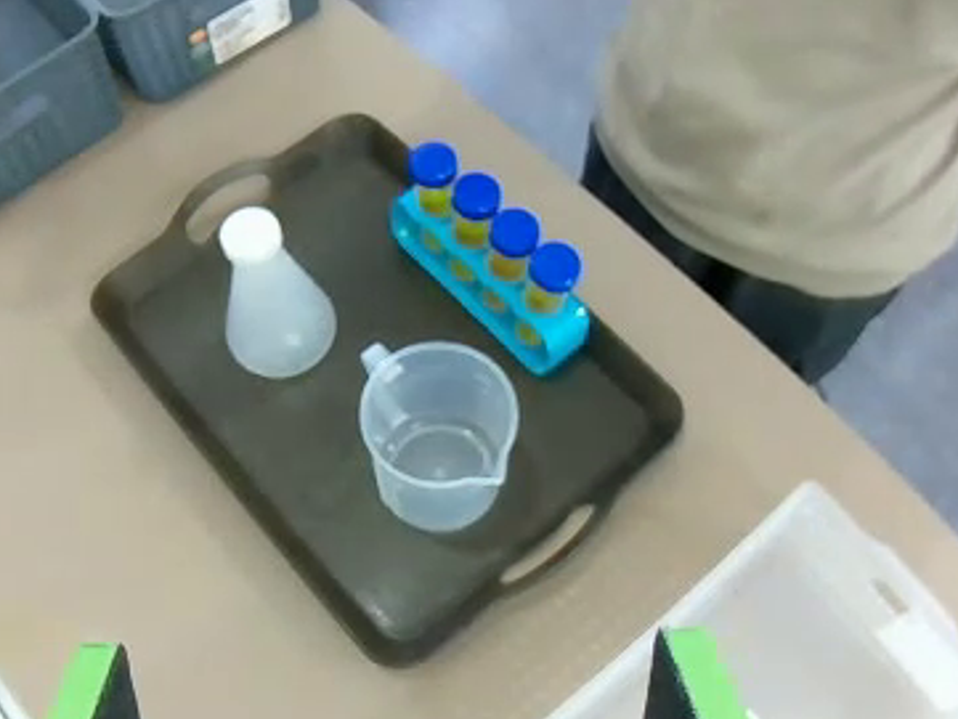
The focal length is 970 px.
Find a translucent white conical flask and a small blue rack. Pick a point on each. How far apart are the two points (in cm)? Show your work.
Translucent white conical flask: at (279, 325), depth ≈ 67.4 cm
Small blue rack: at (545, 340), depth ≈ 66.6 cm
Difference across the image ≈ 18.5 cm
Depth difference = 67.4 - 66.6 = 0.8 cm
Total distance = sqrt(difference across the image^2 + depth difference^2) = sqrt(18.5^2 + 0.8^2) = 18.5 cm
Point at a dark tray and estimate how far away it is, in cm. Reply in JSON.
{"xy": [404, 590], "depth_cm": 64.8}
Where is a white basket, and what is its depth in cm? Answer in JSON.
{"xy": [845, 656], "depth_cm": 60.2}
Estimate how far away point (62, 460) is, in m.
0.71
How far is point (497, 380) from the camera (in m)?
0.59
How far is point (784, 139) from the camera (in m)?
0.66
